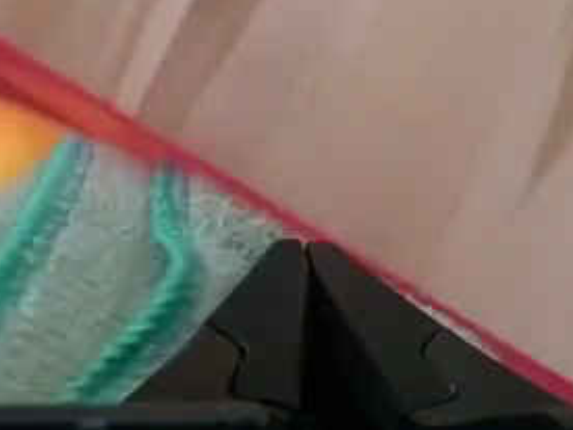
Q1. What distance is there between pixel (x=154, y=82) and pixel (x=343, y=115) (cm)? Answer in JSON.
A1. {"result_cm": 5.1}

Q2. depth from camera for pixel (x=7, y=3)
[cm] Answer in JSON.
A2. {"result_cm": 16.2}

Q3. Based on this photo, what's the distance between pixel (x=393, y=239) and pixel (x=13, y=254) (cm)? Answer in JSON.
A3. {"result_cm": 10.1}

